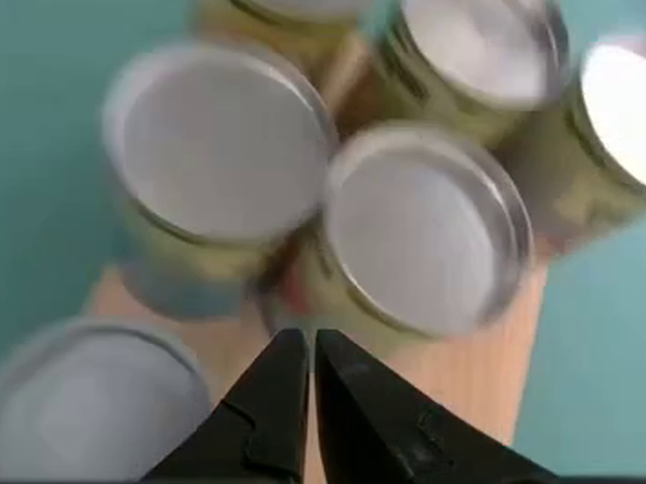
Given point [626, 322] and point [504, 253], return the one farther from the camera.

point [626, 322]

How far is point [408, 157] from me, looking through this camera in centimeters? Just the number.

18.5

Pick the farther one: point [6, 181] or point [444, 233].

point [6, 181]

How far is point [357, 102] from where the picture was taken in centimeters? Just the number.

24.0

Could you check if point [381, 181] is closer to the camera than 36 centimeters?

Yes.

